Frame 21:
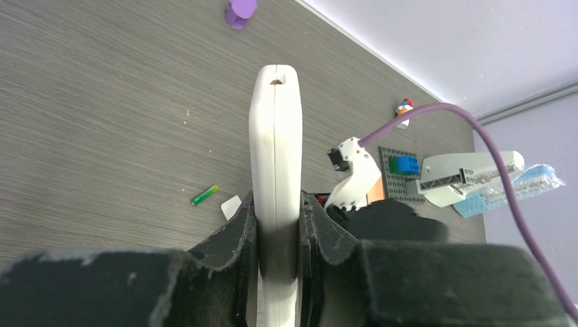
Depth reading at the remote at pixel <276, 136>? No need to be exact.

The remote at pixel <276, 136> is at a depth of 87 millimetres.

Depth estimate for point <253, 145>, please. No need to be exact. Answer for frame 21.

Point <253, 145> sits 91 millimetres from the camera.

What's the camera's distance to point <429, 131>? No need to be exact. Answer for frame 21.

The picture puts point <429, 131> at a depth of 815 millimetres.

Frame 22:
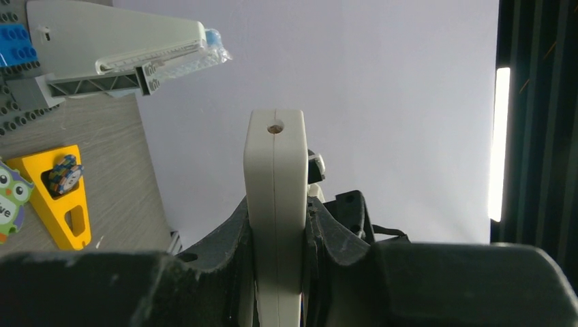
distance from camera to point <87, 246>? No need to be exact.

Seen from the camera, point <87, 246> lies at a depth of 394 millimetres.

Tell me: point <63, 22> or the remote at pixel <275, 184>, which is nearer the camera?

Between the remote at pixel <275, 184> and point <63, 22>, the nearer to the camera turns out to be the remote at pixel <275, 184>.

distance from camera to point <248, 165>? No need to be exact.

From the viewpoint of this photo, point <248, 165> is 89 millimetres away.

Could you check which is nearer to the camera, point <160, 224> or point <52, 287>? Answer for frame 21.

Comparing how far point <160, 224> and point <52, 287> are from the camera, the nearer is point <52, 287>.

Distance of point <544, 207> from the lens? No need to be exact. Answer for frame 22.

Relative to the camera, point <544, 207> sits at a depth of 1933 millimetres.

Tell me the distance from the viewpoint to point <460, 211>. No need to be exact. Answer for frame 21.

Point <460, 211> appears at a camera distance of 770 millimetres.

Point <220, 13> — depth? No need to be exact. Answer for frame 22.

By my estimate, point <220, 13> is 671 millimetres from the camera.

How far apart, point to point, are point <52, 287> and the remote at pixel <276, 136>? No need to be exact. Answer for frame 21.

The remote at pixel <276, 136> lies at a distance from point <52, 287> of about 64 millimetres.

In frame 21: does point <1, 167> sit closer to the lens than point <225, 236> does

No

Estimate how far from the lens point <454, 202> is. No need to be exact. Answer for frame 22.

Seen from the camera, point <454, 202> lies at a depth of 876 millimetres.

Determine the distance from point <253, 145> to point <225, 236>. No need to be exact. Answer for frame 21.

Point <225, 236> lies at a distance from point <253, 145> of about 30 millimetres.

